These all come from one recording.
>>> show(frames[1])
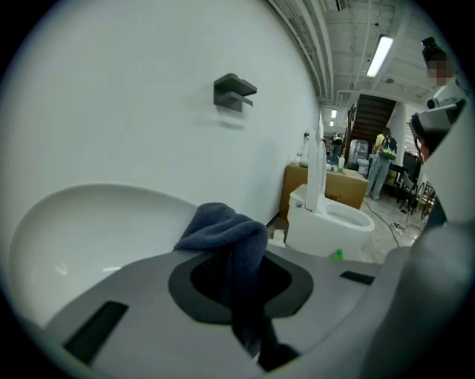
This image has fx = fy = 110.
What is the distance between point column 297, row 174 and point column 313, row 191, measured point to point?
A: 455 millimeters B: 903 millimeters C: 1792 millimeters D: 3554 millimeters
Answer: A: 455 millimeters
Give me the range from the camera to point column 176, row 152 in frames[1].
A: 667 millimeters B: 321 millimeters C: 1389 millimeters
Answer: B: 321 millimeters
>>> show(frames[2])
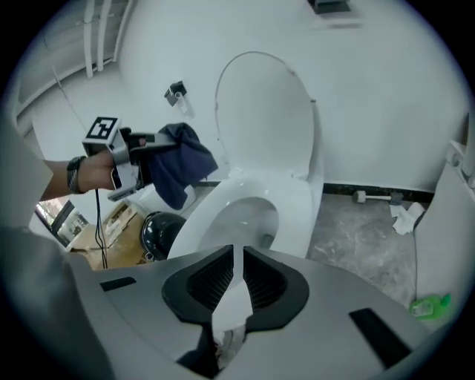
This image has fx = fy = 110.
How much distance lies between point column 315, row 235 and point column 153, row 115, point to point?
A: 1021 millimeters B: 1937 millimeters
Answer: B: 1937 millimeters
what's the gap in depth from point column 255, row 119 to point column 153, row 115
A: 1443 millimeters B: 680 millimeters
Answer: B: 680 millimeters
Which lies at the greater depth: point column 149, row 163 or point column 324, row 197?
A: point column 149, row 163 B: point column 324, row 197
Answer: B: point column 324, row 197
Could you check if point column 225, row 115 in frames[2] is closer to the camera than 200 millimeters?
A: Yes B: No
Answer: B: No
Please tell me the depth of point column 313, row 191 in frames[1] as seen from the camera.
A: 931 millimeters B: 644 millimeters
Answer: B: 644 millimeters
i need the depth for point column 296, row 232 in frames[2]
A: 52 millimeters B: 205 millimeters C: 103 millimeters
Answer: B: 205 millimeters
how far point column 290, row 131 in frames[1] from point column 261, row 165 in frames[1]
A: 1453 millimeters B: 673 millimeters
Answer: B: 673 millimeters
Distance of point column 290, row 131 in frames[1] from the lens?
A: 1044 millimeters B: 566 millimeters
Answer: A: 1044 millimeters
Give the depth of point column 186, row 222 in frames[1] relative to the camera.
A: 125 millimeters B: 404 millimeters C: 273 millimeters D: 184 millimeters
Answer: B: 404 millimeters
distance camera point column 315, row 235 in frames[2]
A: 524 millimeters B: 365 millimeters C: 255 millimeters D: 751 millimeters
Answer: A: 524 millimeters
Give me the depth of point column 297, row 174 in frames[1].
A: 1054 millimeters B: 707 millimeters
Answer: A: 1054 millimeters
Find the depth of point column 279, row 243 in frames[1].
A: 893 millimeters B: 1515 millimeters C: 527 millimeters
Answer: A: 893 millimeters
